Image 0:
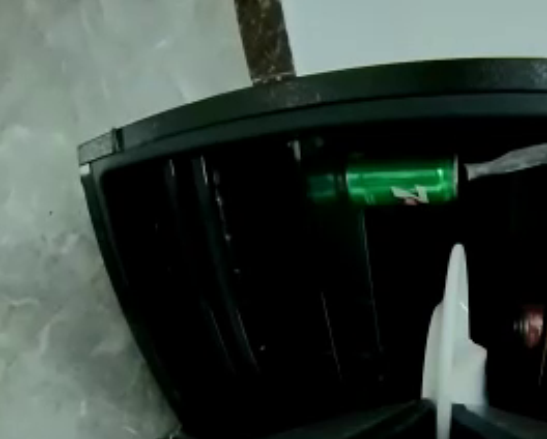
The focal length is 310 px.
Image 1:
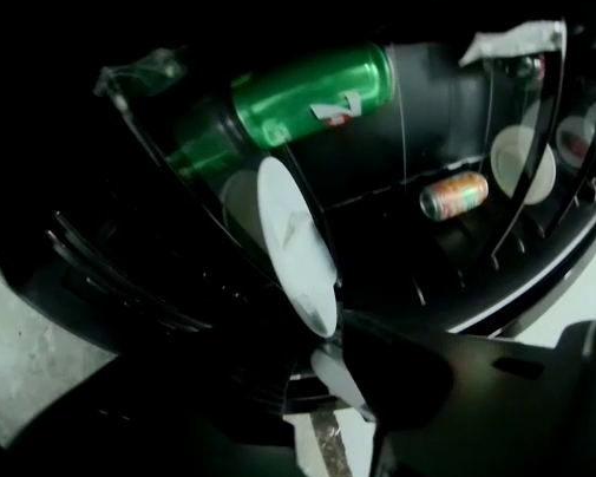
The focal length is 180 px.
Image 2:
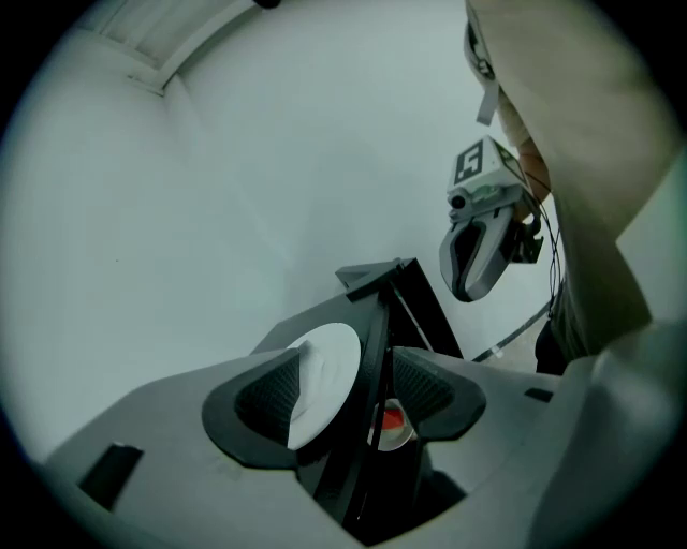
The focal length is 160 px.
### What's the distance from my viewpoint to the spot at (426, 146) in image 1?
11.0 in

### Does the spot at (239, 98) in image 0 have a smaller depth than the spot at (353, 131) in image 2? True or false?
true

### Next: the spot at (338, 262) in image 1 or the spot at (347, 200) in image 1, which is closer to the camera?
the spot at (338, 262) in image 1

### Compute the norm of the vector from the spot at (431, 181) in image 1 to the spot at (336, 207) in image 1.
8.8 in

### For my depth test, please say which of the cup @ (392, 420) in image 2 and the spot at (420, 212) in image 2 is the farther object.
the spot at (420, 212) in image 2

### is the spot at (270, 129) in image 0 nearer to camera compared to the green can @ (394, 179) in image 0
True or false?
true

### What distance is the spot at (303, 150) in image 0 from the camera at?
10.2 in

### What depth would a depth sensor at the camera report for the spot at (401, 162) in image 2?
19.8 in

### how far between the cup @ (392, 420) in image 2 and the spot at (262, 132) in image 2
41.1 in

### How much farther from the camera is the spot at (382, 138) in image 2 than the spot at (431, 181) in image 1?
6.5 in

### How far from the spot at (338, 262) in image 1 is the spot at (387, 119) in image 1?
10.5 in

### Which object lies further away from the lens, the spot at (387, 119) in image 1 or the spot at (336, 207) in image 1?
the spot at (336, 207) in image 1

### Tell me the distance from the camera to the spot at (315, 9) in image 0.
19.4 in

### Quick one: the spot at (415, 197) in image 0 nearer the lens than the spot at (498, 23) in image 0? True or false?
true

